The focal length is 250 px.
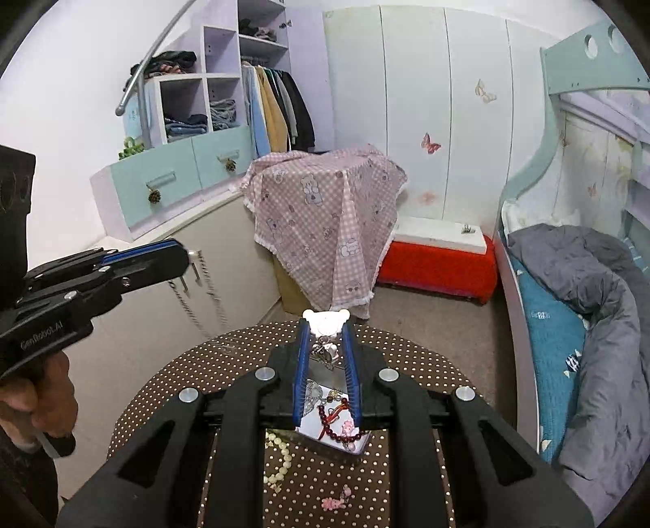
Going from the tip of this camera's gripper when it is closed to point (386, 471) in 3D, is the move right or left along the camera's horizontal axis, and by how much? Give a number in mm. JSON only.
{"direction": "right", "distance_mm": 69}

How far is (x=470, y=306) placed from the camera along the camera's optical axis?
1.329m

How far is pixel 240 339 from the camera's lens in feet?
1.322

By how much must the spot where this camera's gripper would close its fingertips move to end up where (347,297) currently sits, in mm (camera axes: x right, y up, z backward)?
(96, -97, -893)

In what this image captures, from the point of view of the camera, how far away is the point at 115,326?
22.15 inches

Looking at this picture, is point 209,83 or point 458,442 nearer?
point 458,442

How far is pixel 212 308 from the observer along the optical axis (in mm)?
979

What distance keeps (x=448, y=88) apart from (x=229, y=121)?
1.220 metres

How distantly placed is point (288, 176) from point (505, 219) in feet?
4.007

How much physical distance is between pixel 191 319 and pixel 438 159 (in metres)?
1.544

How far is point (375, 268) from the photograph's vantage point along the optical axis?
1.309m

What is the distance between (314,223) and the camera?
103.3cm

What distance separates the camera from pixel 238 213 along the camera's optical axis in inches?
40.75

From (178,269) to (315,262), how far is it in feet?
3.263

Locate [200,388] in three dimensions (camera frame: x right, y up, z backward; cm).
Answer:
(-18.9, -18.8, -31.6)

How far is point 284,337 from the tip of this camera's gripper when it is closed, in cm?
29.4

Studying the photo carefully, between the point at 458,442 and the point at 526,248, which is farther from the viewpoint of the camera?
the point at 526,248

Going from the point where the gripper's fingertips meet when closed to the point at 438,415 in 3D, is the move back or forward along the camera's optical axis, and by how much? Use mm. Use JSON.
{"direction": "back", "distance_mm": 67}

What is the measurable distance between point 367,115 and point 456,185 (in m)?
0.700

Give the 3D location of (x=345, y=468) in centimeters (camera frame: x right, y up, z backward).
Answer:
(2.5, -23.1, -21.4)

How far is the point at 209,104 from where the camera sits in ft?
2.772

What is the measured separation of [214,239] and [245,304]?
1.280 ft

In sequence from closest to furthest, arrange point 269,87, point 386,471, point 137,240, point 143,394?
point 386,471 → point 143,394 → point 137,240 → point 269,87

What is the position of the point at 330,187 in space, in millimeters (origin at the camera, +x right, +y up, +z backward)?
(24, 298, -928)

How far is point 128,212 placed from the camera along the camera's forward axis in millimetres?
651

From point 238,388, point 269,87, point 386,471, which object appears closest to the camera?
point 238,388

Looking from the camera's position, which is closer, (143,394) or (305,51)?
(143,394)
